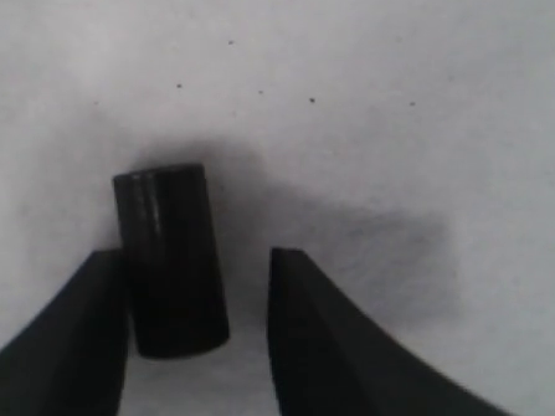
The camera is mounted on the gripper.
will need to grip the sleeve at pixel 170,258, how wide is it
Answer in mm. The sleeve at pixel 170,258: about 17 mm.
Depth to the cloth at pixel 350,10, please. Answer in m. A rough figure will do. Maybe 0.13 m.
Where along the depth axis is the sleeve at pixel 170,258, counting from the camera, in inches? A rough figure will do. I'd estimate 4 in.
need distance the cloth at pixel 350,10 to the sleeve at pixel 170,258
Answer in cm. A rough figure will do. Estimated: 7 cm.
